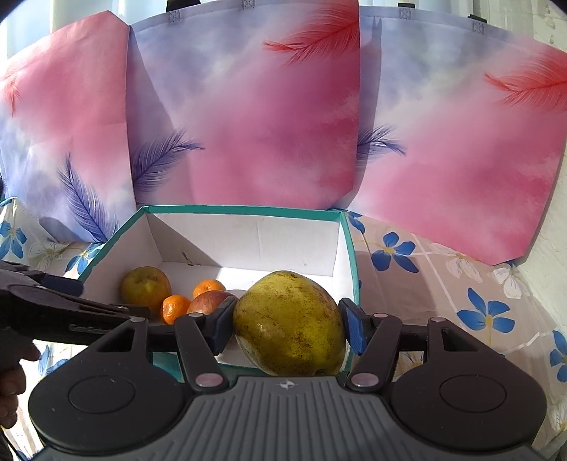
How much farther the floral cloth at pixel (x=460, y=301) is than point (x=147, y=337) from the camera: 24.4 centimetres.
The distance of the large yellow-green mango at pixel (x=289, y=323) from the green-brown apple at pixel (x=145, y=287) is about 25.0 centimetres.
Measured from the camera, the large yellow-green mango at pixel (x=289, y=323) is 10.5 centimetres away.
Of point (x=340, y=228) and point (x=151, y=189), the one in front from the camera's view is point (x=340, y=228).
In the depth comparison of the green-brown apple at pixel (x=145, y=287) and point (x=396, y=135), the closer one is the green-brown apple at pixel (x=145, y=287).
Looking through the camera, point (x=203, y=173) is about 45.0 centimetres away.
